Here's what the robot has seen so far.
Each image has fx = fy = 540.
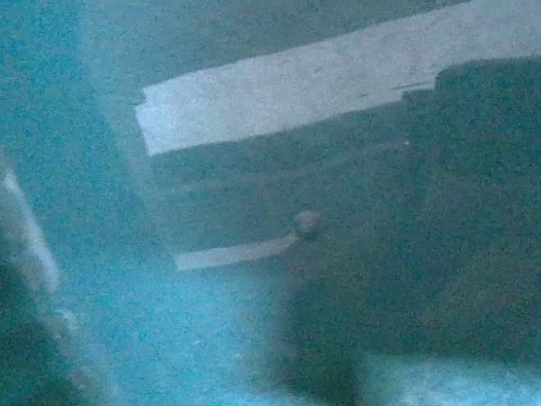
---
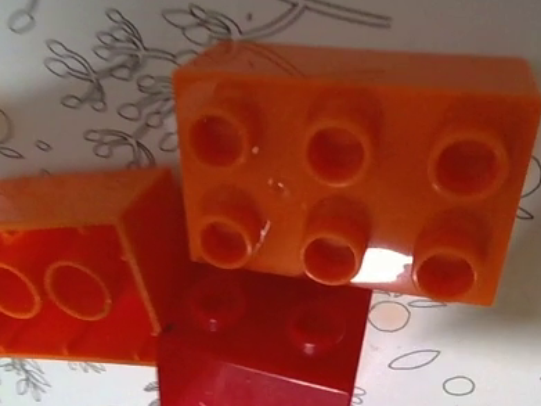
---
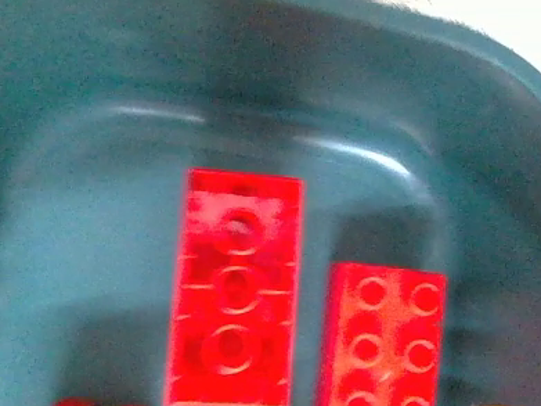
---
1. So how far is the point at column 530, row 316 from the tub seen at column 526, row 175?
3.6cm.
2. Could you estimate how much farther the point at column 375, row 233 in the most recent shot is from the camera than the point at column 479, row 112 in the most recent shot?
4.0cm.
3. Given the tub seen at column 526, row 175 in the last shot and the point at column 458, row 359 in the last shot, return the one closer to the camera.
The tub seen at column 526, row 175 in the last shot.
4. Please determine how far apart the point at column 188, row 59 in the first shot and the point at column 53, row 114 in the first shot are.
3.7cm.
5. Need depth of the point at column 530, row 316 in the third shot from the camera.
13.6cm.
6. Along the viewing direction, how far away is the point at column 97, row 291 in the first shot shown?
12.9cm.
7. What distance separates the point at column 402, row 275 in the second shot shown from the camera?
7.9cm.
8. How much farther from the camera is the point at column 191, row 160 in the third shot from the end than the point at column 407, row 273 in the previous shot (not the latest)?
3.8cm.
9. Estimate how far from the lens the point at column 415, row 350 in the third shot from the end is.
10.5cm.
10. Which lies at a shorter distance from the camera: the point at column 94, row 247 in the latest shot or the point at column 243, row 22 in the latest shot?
The point at column 243, row 22 in the latest shot.
